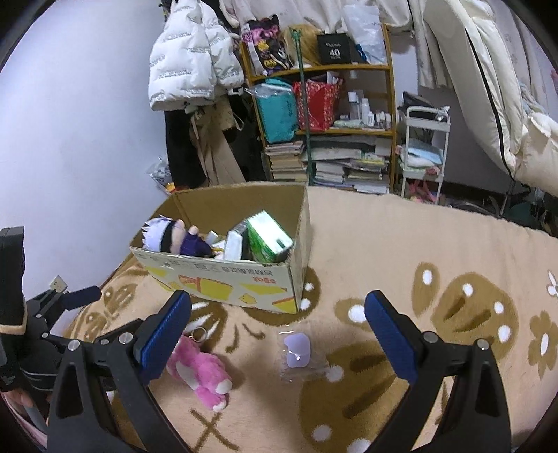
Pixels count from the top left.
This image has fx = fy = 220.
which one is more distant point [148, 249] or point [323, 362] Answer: point [148, 249]
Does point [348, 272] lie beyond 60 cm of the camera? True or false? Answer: false
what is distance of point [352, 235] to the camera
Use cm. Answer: 37.0 cm
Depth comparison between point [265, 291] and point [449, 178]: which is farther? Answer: point [449, 178]
